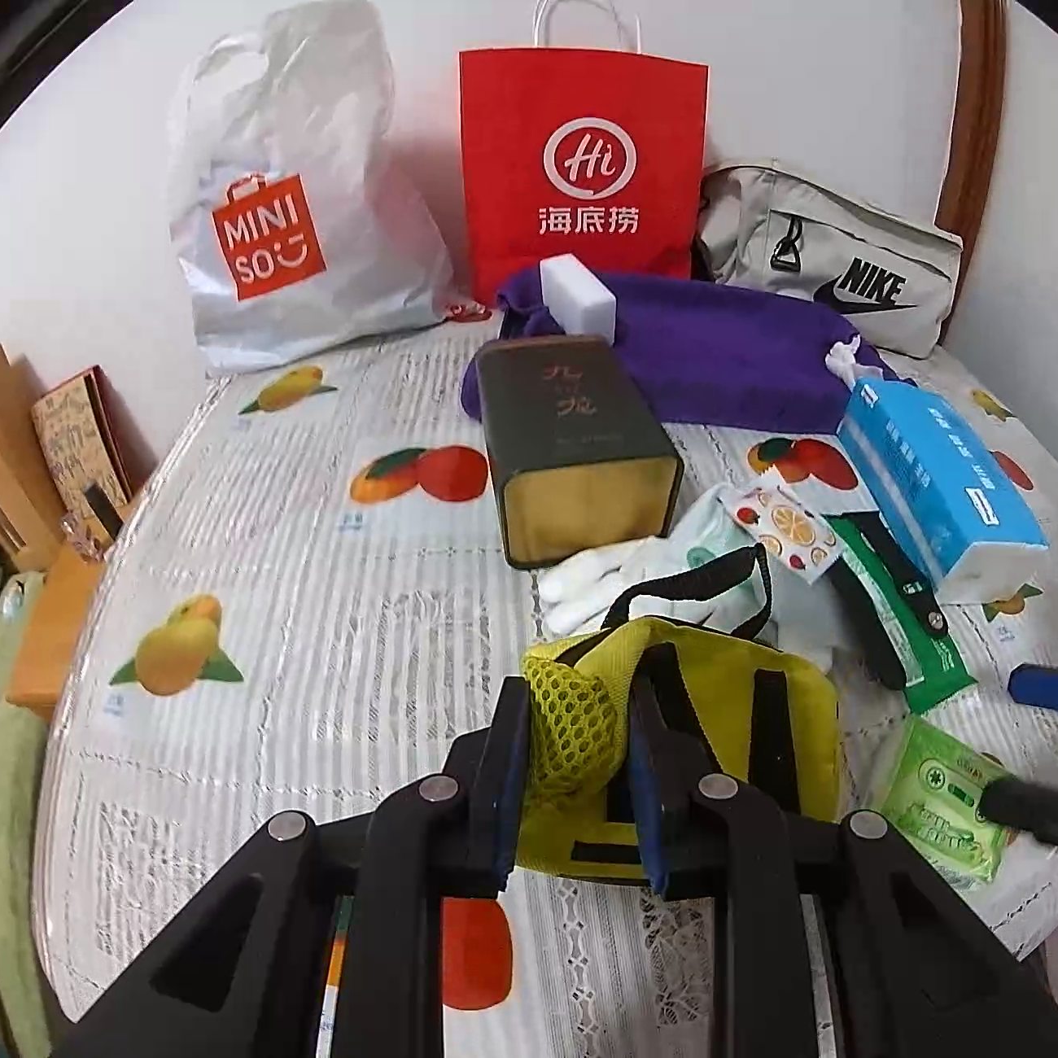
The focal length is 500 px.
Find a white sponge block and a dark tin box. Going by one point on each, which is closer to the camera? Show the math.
White sponge block: at (574, 294), depth ~ 33.9 cm
Dark tin box: at (574, 456), depth ~ 20.0 cm
Compare the depths: 20.0 < 33.9
Closer: dark tin box
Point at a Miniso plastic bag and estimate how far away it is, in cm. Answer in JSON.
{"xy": [290, 204], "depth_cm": 25.0}
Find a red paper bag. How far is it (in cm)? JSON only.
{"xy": [583, 155], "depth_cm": 33.9}
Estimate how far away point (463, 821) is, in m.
0.07
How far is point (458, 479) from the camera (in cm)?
28.0
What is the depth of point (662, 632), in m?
0.13
